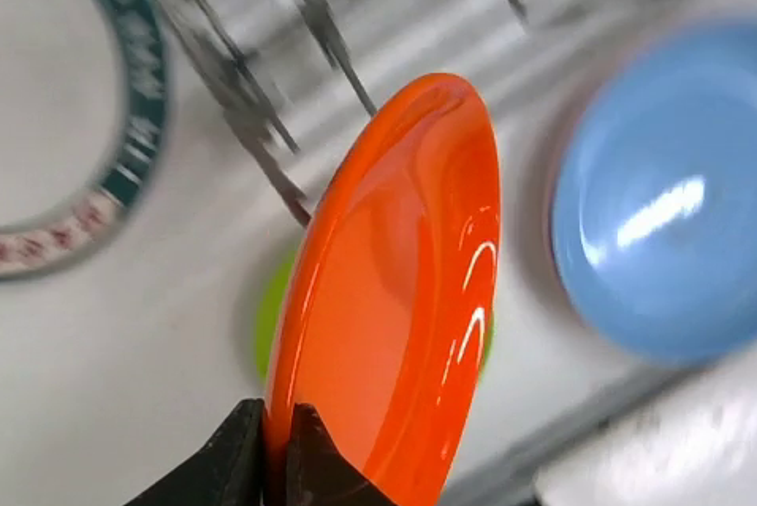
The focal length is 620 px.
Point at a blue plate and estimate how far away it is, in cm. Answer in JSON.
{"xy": [677, 213], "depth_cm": 38.8}
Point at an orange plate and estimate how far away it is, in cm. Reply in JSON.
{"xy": [387, 308], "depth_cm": 19.2}
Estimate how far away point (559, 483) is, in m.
0.458
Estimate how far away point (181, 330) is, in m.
0.381
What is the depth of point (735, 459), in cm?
47.1
